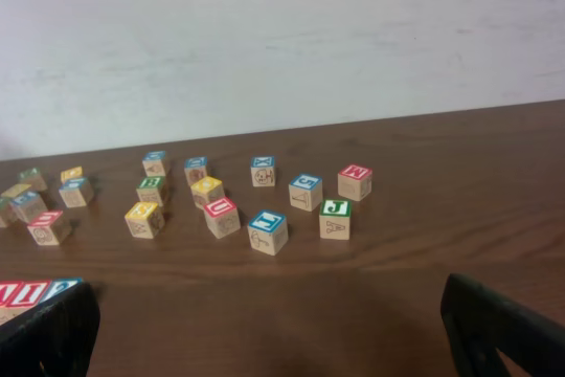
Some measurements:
- Find: distance between gripper tips and the yellow block located at 204,186. Use cm. Tell me briefly.
- approx 33.1 cm
